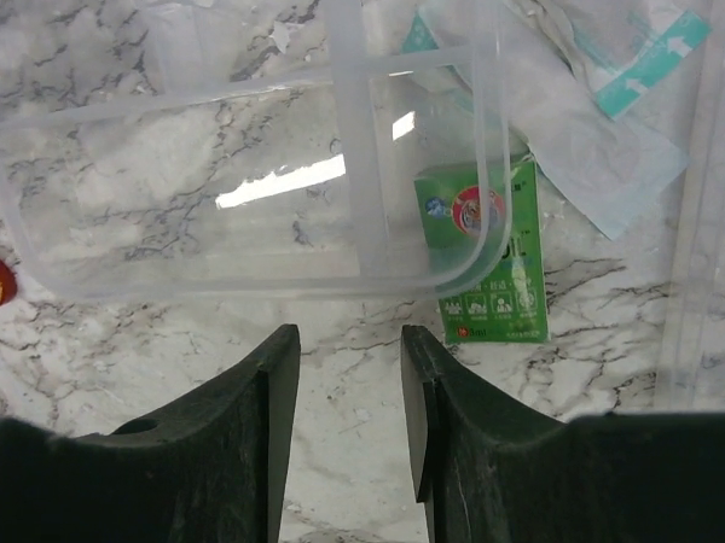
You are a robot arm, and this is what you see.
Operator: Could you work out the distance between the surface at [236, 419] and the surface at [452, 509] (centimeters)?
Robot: 3.7 centimeters
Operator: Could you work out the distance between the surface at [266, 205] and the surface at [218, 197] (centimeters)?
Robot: 1.9 centimeters
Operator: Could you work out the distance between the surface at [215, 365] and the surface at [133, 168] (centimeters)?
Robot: 9.0 centimeters
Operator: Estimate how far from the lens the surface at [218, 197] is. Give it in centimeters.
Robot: Around 17.7 centimeters.
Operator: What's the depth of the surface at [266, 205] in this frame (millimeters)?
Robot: Approximately 174 millimeters.
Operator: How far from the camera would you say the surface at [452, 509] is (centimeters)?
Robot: 6.7 centimeters, roughly.
